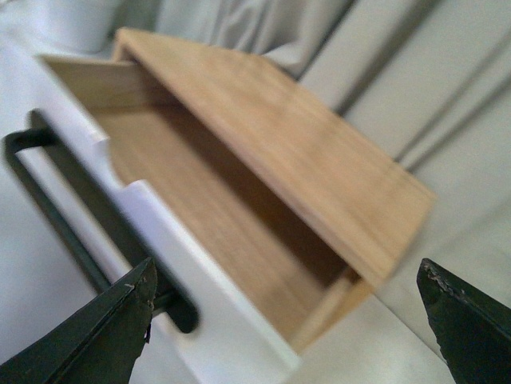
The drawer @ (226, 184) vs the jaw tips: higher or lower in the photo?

higher

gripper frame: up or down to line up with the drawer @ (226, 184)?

down

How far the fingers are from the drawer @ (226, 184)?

26.3 cm

